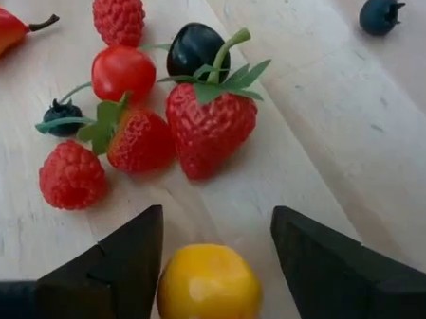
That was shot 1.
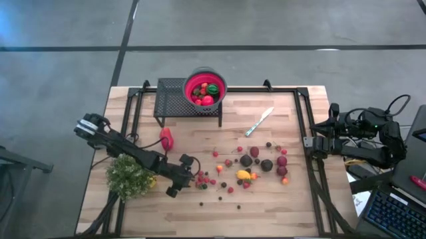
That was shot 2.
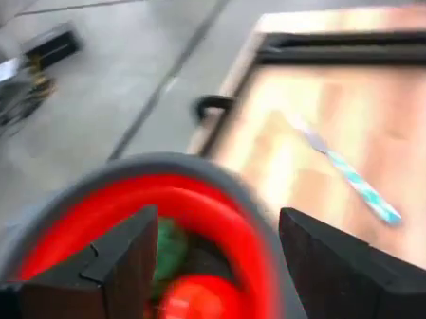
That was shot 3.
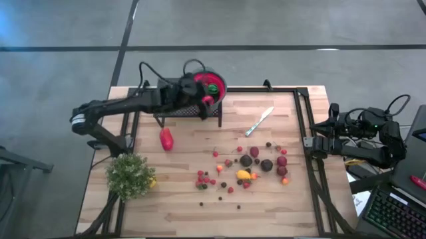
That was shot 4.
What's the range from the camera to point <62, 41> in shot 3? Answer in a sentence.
Seen from the camera, point <62, 41> in shot 3 lies at a depth of 2782 mm.
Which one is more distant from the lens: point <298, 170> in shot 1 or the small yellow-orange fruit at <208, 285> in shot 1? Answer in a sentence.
Of point <298, 170> in shot 1 and the small yellow-orange fruit at <208, 285> in shot 1, the more remote from the camera is point <298, 170> in shot 1.
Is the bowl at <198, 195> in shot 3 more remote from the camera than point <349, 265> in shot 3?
yes
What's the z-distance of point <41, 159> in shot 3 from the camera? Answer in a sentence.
The range from the camera to point <41, 159> in shot 3 is 2018 mm.
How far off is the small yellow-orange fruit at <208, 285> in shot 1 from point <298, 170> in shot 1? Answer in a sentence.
Taking depth into account, point <298, 170> in shot 1 and the small yellow-orange fruit at <208, 285> in shot 1 are 54 mm apart.
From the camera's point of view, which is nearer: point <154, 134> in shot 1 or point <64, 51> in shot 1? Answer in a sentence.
When point <154, 134> in shot 1 and point <64, 51> in shot 1 are compared by distance to the camera, the closer is point <154, 134> in shot 1.
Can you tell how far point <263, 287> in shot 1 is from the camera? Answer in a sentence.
The camera's distance to point <263, 287> in shot 1 comes out to 100 mm.
